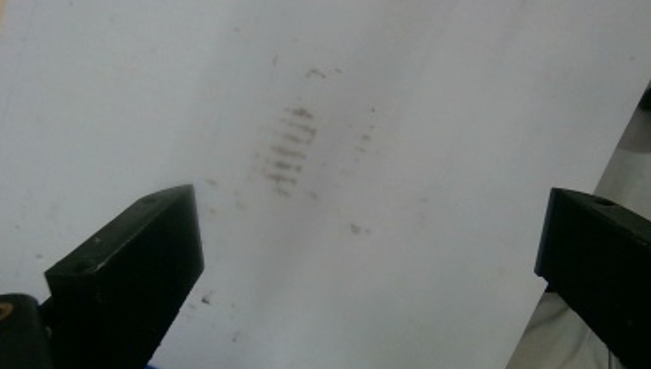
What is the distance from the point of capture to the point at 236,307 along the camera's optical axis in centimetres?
32.7

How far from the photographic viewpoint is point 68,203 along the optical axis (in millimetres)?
333

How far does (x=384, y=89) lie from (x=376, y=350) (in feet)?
0.71

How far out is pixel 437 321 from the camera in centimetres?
31.5

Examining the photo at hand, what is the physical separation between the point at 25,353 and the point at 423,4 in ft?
1.04

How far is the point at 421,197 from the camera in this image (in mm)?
308

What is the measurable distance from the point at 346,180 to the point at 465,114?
107 millimetres

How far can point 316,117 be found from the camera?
31.0 centimetres

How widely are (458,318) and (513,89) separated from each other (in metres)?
0.19

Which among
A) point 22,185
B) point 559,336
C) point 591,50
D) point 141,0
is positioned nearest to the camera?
point 591,50

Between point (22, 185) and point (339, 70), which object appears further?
point (22, 185)

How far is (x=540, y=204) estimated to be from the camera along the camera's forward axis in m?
0.30

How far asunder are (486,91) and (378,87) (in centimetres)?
8.4

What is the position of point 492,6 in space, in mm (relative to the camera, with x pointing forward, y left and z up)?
(292, -128, 136)

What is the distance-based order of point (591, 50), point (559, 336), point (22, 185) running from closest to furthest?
point (591, 50) < point (22, 185) < point (559, 336)

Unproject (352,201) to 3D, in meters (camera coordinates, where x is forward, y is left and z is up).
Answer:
(0.313, -0.022, -0.014)

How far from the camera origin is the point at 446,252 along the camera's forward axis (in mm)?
310

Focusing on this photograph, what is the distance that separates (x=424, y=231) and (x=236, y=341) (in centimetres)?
18.6

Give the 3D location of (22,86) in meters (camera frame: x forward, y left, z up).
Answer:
(0.328, 0.259, 0.084)

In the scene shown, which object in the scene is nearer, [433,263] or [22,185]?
[433,263]

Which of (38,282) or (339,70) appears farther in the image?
(38,282)

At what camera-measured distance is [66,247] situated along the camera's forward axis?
336 mm

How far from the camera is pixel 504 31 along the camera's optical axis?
29.3 centimetres
